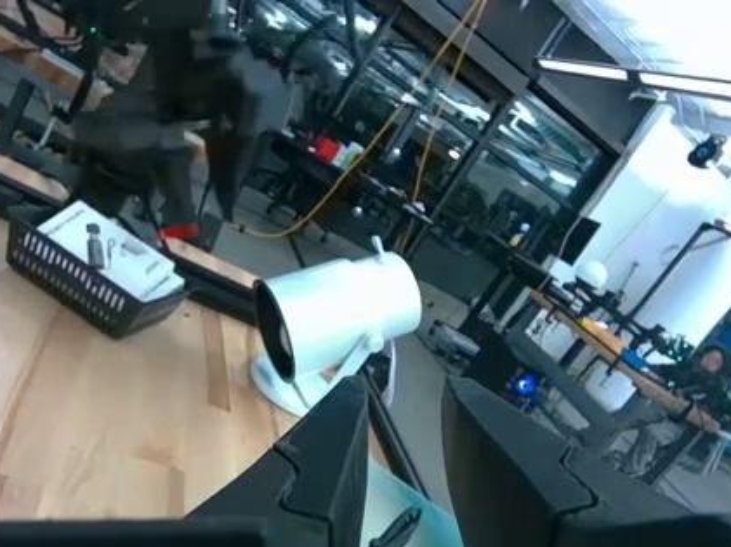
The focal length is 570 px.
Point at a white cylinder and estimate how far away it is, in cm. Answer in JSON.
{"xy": [339, 303], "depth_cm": 54.8}
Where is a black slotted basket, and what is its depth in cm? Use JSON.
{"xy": [39, 259], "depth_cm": 49.6}
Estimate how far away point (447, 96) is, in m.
4.15
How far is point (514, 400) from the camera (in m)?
3.40
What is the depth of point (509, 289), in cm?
389.1
